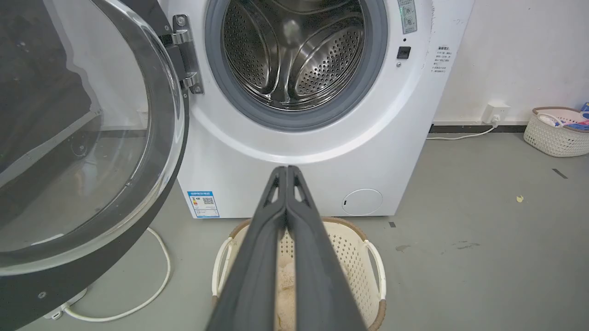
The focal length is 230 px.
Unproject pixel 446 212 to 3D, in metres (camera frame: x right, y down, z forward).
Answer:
(0.502, 0.172, 0.715)

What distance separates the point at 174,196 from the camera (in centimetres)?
78.3

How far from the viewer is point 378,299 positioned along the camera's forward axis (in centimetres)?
37.5

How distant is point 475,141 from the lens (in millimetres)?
1045

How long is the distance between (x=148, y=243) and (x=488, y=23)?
1.431 meters

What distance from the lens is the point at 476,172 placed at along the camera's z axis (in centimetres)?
86.9

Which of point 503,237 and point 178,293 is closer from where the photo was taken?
point 178,293

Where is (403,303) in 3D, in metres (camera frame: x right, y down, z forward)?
(0.257, 0.331, 0.502)

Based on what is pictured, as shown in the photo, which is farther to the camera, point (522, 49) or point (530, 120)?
point (530, 120)

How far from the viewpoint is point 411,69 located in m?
0.436

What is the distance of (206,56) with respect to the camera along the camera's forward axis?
1.384ft

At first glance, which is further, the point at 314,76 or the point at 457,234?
the point at 314,76

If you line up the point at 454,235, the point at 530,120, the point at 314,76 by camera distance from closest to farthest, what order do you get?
1. the point at 454,235
2. the point at 314,76
3. the point at 530,120

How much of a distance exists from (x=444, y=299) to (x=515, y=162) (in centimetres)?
79.2

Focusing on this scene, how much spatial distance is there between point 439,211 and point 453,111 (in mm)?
597

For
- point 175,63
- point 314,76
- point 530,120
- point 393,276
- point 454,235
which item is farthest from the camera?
point 530,120

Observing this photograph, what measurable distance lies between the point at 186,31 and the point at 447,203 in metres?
0.880

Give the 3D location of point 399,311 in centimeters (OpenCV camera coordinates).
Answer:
(24.2, 34.0, 49.0)

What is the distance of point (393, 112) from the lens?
18.86 inches

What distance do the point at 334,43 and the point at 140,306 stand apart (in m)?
0.905

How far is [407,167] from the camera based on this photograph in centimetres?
55.8

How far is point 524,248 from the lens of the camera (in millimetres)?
598

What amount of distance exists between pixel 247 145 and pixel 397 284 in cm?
49.8
